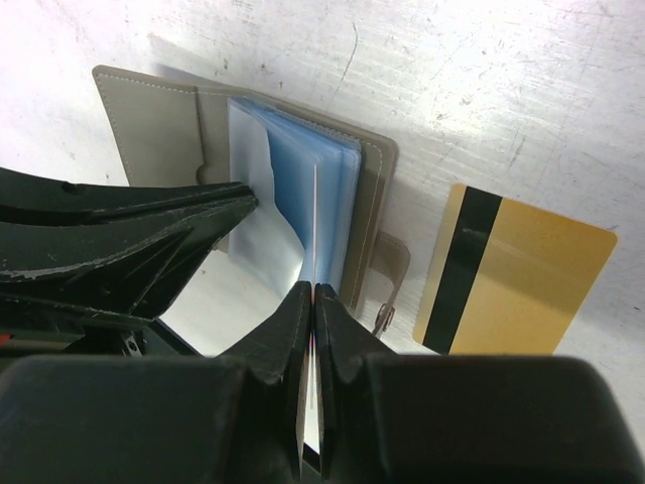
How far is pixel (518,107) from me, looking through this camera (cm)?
12.0 cm
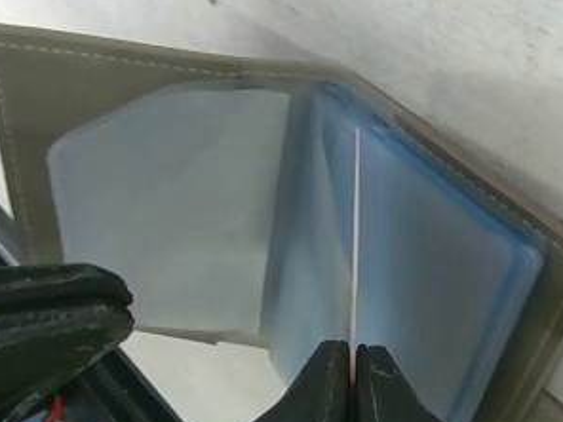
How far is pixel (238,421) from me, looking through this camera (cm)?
30.6 cm
